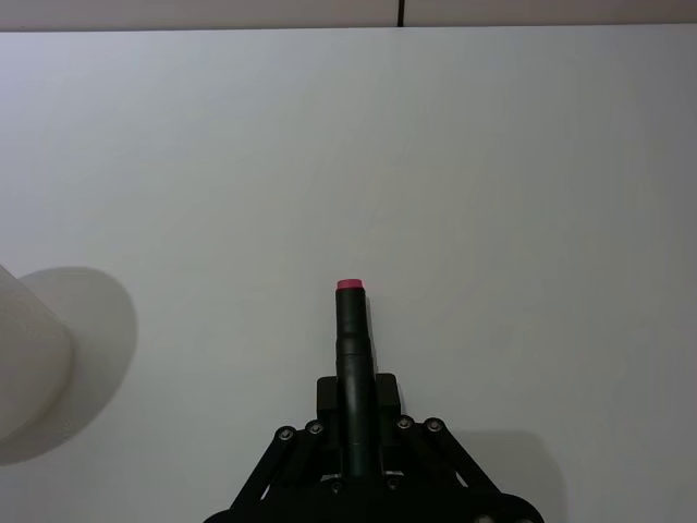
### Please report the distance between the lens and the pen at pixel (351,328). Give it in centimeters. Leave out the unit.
17.6

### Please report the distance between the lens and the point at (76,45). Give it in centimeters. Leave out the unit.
34.3

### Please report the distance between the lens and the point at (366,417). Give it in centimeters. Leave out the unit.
15.7

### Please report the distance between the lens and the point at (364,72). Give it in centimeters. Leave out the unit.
31.5

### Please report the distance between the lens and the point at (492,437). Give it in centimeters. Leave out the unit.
19.3

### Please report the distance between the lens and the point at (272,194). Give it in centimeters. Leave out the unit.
26.4

